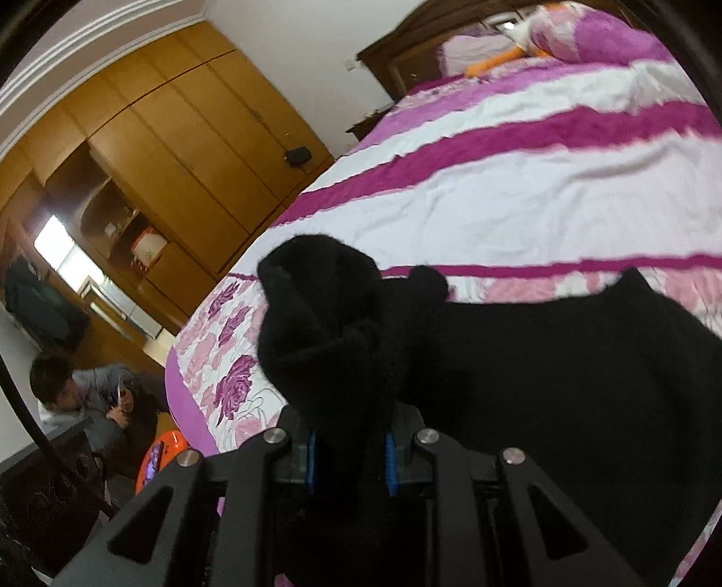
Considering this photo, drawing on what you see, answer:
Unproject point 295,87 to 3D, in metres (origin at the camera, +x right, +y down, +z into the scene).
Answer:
(-0.553, -1.878, 2.031)

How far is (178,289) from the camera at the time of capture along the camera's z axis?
1779 mm

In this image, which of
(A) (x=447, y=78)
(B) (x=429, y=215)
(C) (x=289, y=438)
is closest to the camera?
(C) (x=289, y=438)

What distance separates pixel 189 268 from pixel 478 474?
2.178m

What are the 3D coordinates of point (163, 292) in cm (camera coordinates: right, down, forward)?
(-143.1, -2.3, 170.5)

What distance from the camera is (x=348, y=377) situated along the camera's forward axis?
3.37 inches

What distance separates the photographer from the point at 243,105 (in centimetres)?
188.9

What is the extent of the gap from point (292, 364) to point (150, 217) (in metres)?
2.175

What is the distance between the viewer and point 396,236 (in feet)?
1.161

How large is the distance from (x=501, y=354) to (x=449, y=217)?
7.83 inches

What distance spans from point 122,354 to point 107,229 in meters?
1.124

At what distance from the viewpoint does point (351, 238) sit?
424 mm

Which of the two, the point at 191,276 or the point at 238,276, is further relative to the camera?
the point at 191,276

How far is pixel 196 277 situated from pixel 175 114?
4.373ft

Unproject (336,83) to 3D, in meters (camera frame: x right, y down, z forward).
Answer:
(-0.174, -1.733, 1.864)

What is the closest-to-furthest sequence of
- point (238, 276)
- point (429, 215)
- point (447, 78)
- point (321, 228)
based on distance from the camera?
point (429, 215)
point (321, 228)
point (238, 276)
point (447, 78)

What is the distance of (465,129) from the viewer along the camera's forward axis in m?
0.483

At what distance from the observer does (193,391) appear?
41.7cm

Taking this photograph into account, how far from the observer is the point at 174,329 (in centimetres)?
193.6

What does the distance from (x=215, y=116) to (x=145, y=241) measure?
1126 millimetres

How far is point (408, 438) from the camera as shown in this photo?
3.08 inches

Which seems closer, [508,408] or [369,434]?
[369,434]

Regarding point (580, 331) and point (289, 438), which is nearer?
point (289, 438)
